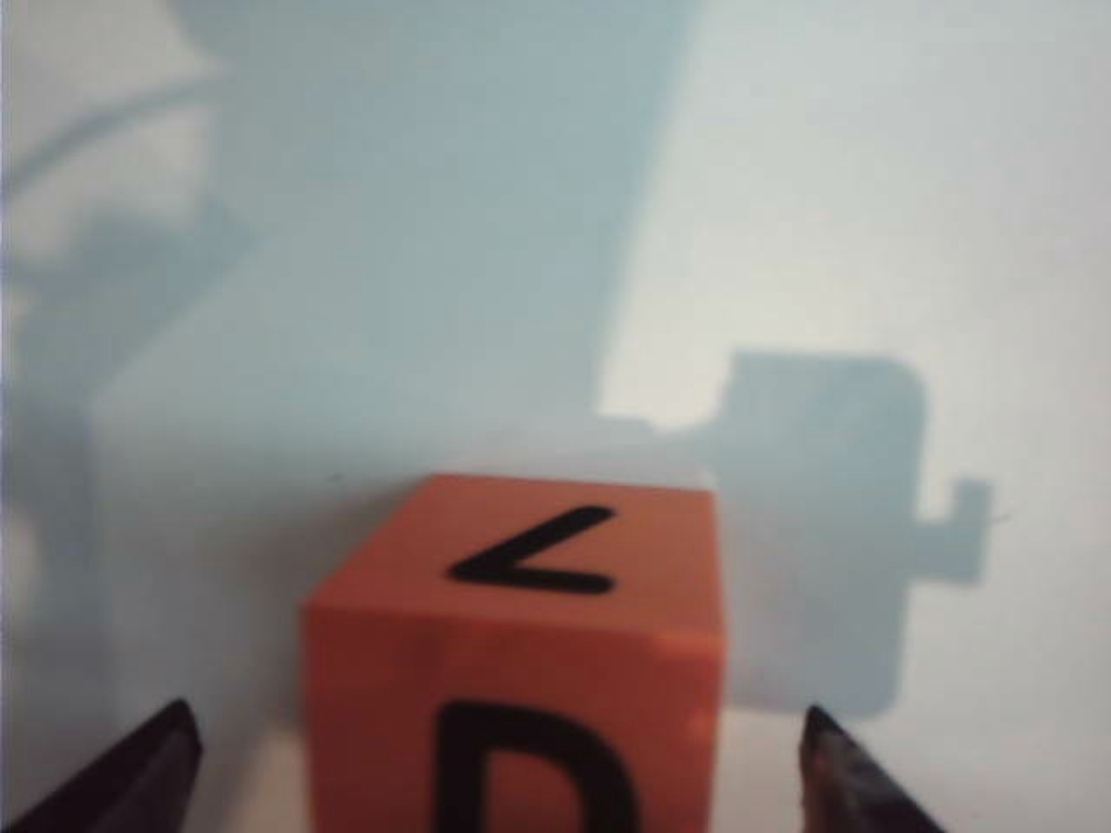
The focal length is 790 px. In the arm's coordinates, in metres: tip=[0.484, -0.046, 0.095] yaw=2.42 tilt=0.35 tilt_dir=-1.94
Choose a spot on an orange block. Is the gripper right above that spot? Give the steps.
Orange block: pixel (523, 660)
Spot straight below the gripper: (493, 734)
Gap right in the picture ≈ 0.004 m
Gap up in the picture ≈ 0.012 m
Picture right, in the arm's axes = (cos(yaw), sin(yaw)) = (cos(2.42), sin(2.42)) = (-0.751, 0.661)
Picture up, in the arm's axes = (-sin(yaw), cos(yaw)) = (-0.661, -0.751)
Move = gap right * picture right + gap up * picture up = 0.004 * (-0.751, 0.661) + 0.012 * (-0.661, -0.751) = (-0.011, -0.006) m
Goal = tip + move = (0.484, -0.046) + (-0.011, -0.006) = (0.473, -0.052) m
Distance to move = sqrt((-0.011)^2 + (-0.006)^2) = 0.013 m
Lined up (within 0.02 m)? 0.013 < 0.02, so yes
